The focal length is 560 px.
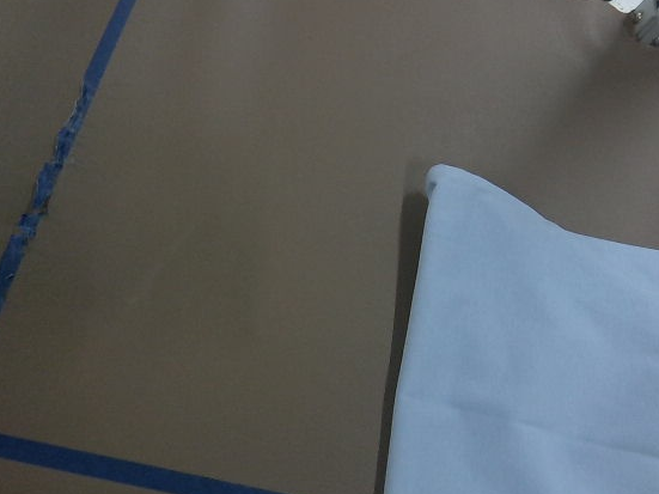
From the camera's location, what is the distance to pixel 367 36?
0.39 m

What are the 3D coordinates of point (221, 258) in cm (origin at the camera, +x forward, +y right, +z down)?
(31.0, -6.0, 0.7)

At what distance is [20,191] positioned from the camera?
0.980 ft

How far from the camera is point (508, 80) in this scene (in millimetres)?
401

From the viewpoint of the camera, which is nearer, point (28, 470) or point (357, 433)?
point (28, 470)

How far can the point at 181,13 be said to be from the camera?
0.36m

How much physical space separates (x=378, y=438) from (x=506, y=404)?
0.08 metres

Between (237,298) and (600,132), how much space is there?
0.938 feet

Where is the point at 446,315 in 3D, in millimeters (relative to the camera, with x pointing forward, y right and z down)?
(324, 68, 39)

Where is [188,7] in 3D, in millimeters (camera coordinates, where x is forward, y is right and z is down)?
(364, -94, -159)

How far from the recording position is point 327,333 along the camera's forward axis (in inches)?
12.11

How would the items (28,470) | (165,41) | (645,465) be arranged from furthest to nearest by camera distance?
1. (165,41)
2. (645,465)
3. (28,470)

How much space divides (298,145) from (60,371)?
0.603 ft

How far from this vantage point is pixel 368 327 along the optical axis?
31.4 centimetres

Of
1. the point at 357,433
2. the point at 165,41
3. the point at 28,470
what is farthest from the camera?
the point at 165,41

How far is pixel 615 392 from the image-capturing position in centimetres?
33.1

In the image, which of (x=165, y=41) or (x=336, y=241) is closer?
(x=336, y=241)

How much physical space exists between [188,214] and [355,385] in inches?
5.24

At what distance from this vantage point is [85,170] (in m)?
0.31

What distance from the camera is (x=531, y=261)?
352 mm

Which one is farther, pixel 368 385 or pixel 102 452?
pixel 368 385

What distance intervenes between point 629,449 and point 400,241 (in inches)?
6.87

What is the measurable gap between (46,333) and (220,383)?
91 mm
